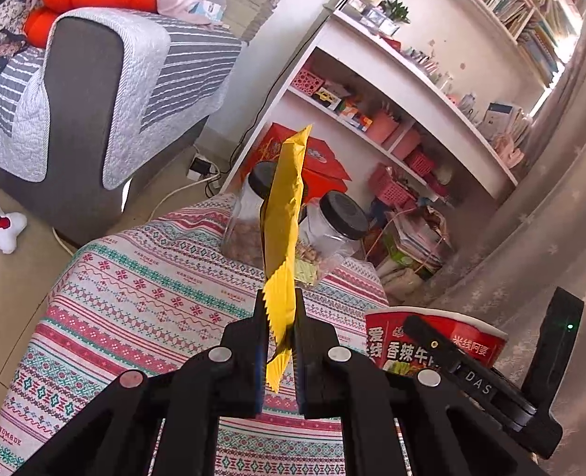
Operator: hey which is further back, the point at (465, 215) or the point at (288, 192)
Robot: point at (465, 215)
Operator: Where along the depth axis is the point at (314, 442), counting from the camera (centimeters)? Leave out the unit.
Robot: 31.0
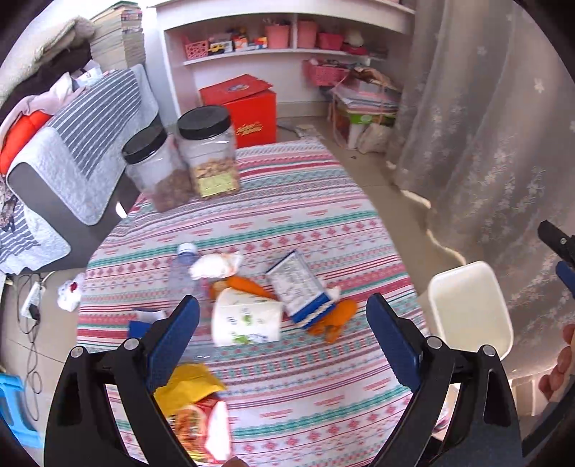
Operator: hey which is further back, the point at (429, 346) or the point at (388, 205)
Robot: point at (388, 205)
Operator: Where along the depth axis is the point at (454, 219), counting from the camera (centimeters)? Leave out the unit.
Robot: 52.0
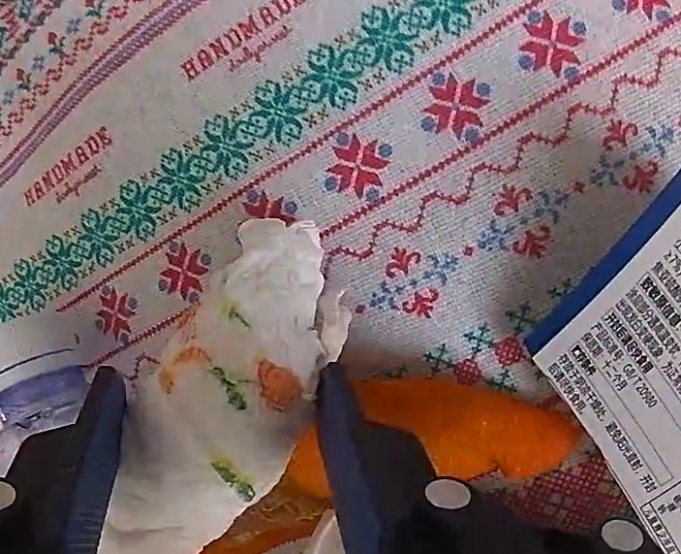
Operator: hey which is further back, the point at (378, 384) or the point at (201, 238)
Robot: point at (201, 238)
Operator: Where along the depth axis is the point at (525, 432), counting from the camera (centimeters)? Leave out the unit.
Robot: 12.4
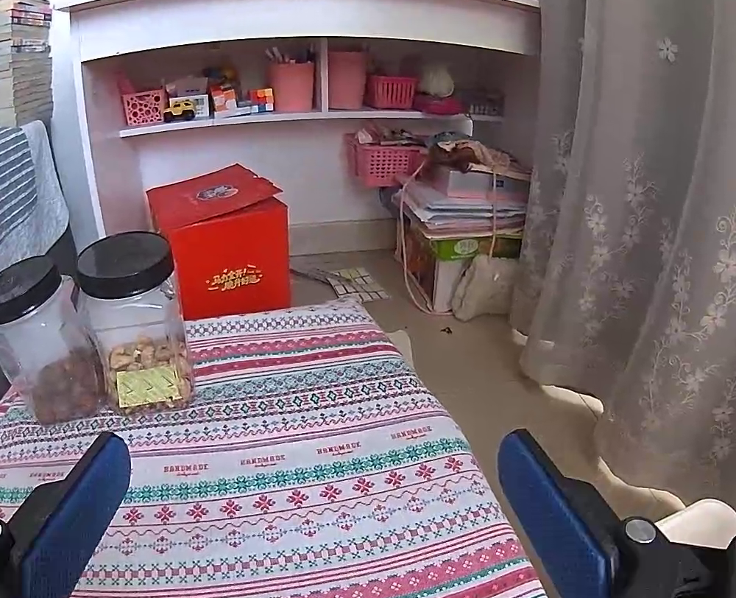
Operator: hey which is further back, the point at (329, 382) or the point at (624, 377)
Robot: point at (624, 377)
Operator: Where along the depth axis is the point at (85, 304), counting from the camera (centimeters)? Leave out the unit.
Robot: 33.6
